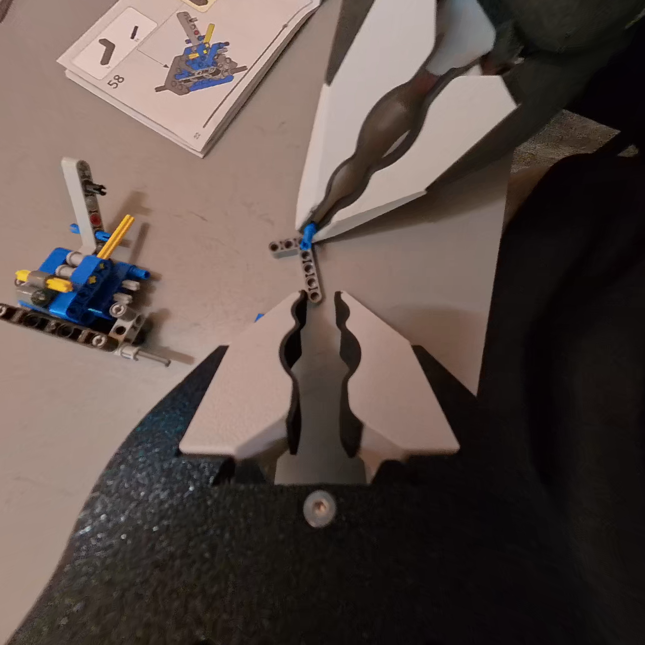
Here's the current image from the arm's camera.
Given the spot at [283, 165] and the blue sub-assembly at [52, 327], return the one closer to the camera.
The blue sub-assembly at [52, 327]
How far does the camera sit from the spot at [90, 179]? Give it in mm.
137 millimeters
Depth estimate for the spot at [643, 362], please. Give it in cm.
11 centimeters
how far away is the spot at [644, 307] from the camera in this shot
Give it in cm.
12 centimeters
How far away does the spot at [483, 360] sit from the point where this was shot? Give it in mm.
154 millimeters
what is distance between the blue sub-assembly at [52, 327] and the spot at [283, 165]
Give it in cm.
15 centimeters
